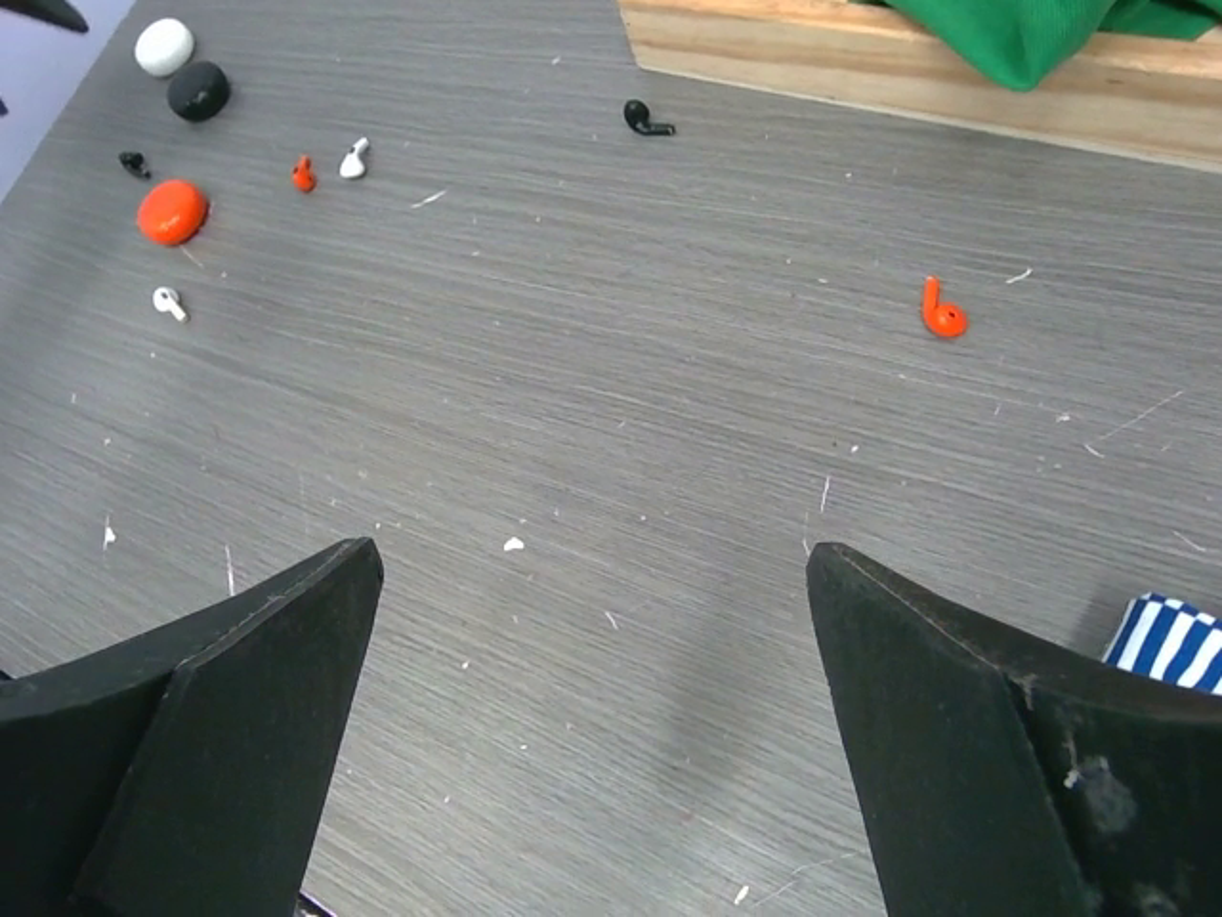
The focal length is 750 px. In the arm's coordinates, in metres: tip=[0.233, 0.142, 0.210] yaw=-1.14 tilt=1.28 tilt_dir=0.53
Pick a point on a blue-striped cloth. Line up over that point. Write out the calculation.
Blue-striped cloth: at (1169, 640)
Spot straight below the gripper: (732, 673)
Error right in the image ≈ 0.153 m
Error up in the image ≈ 0.000 m
Image right, in the arm's axes = (cos(yaw), sin(yaw)) = (cos(-1.14), sin(-1.14)) = (0.418, -0.909)
Image up, in the arm's axes = (-sin(yaw), cos(yaw)) = (0.909, 0.418)
Move = error right × image right + error up × image up = 0.153 × (0.418, -0.909) + 0.000 × (0.909, 0.418) = (0.064, -0.139) m
Target = tip + move = (0.233, 0.142) + (0.064, -0.139) = (0.297, 0.003) m
Distance to move = √(0.064² + (-0.139)²) = 0.153 m
Lined up already (within 0.02 m)? 0.153 ≥ 0.02, so no
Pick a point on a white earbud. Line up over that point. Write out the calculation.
White earbud: at (354, 163)
Spot straight below the gripper: (732, 673)
Error right in the image ≈ -0.226 m
Error up in the image ≈ 0.334 m
Image right, in the arm's axes = (cos(yaw), sin(yaw)) = (cos(-1.14), sin(-1.14)) = (0.418, -0.909)
Image up, in the arm's axes = (-sin(yaw), cos(yaw)) = (0.909, 0.418)
Move = error right × image right + error up × image up = -0.226 × (0.418, -0.909) + 0.334 × (0.909, 0.418) = (0.209, 0.345) m
Target = tip + move = (0.233, 0.142) + (0.209, 0.345) = (0.442, 0.487) m
Distance to move = √(0.209² + 0.345²) = 0.403 m
Lined up already (within 0.02 m)? 0.403 ≥ 0.02, so no
